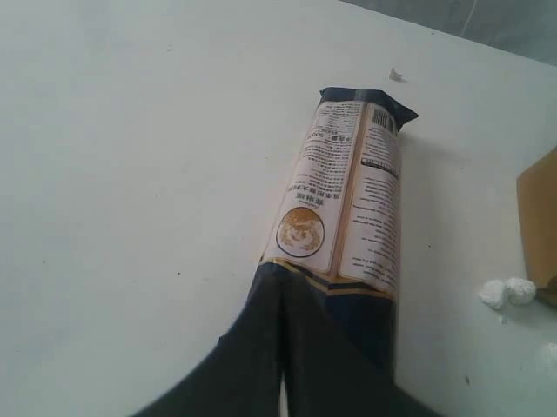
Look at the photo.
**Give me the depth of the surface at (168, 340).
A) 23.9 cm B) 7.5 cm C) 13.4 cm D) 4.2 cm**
A) 23.9 cm

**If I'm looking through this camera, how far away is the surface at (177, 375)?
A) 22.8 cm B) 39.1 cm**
A) 22.8 cm

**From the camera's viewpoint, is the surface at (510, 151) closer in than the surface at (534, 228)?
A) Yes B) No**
B) No

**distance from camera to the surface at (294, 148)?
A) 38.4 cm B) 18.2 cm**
A) 38.4 cm

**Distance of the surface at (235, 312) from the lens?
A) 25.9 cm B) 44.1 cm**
A) 25.9 cm

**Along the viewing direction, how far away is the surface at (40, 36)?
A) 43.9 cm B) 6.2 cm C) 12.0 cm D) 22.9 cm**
A) 43.9 cm

